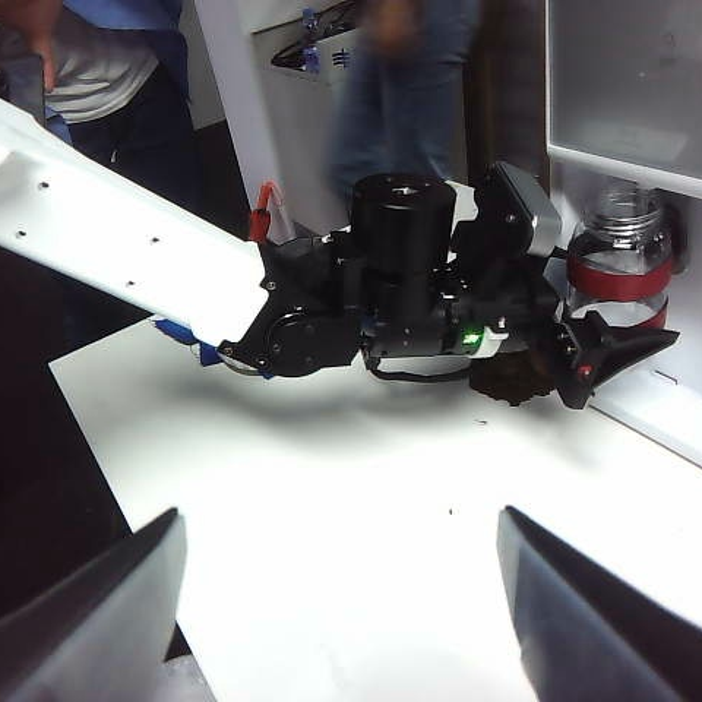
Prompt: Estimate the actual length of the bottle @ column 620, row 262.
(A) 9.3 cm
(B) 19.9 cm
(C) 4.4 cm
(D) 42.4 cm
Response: A

